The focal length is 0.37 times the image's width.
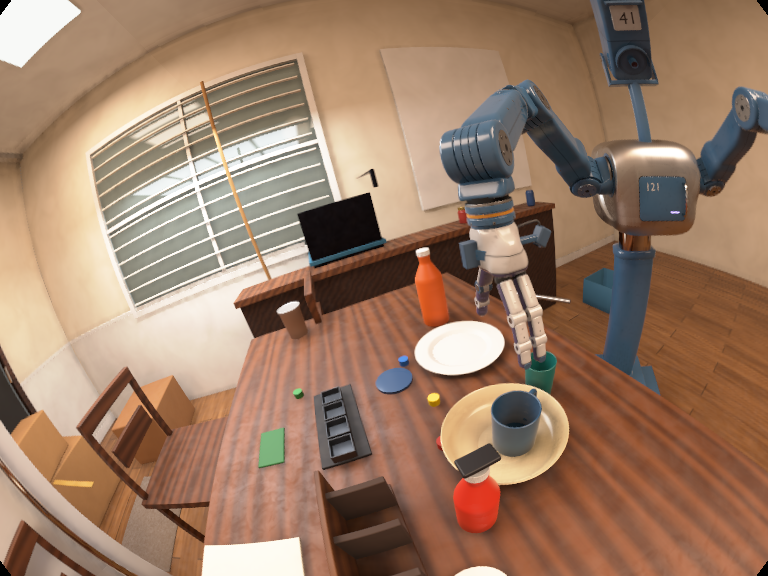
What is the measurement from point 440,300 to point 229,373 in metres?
2.06

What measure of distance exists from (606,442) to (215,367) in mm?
2551

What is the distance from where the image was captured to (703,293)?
137.3 centimetres

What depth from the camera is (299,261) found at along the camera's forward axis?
202.9 centimetres

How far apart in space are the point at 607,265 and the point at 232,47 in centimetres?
409.1

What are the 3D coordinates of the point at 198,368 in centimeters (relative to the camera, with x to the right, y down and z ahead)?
(-160.4, 69.6, 202.4)

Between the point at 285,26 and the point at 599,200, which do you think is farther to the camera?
the point at 285,26

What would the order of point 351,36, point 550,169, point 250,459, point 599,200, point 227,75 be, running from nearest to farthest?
point 250,459
point 599,200
point 227,75
point 351,36
point 550,169

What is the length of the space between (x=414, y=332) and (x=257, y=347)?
2.228 ft

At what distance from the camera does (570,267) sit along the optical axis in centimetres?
266.4

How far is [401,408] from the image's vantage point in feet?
2.07

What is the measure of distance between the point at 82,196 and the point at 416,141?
9.532ft

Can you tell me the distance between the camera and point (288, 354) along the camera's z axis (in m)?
1.01

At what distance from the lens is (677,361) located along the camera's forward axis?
1.04 metres

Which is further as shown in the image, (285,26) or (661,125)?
(661,125)

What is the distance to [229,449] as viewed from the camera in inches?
23.05

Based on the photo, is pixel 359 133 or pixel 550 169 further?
pixel 550 169

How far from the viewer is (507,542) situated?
27.6 cm

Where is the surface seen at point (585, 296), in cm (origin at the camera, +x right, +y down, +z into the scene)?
(168.5, 7.1, 195.9)

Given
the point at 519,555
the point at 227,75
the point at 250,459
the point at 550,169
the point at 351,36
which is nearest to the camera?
the point at 519,555

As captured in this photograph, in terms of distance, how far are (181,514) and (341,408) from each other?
1.49 m

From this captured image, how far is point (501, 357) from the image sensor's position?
699mm

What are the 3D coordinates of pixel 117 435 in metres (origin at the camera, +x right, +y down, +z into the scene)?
(-1.923, 1.064, 1.194)
